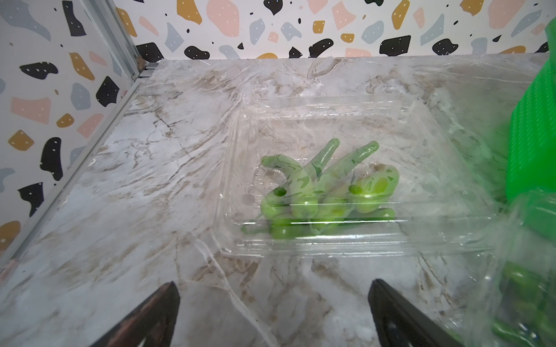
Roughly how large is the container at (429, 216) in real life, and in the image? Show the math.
Real size ≈ 27.0 cm
Edge pixels: (222, 180), (470, 171)
Apparent size = √((470 - 222)² + (180 - 171)²) = 248 px
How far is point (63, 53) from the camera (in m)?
0.285
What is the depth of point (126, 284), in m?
0.157
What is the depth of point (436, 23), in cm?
35.6
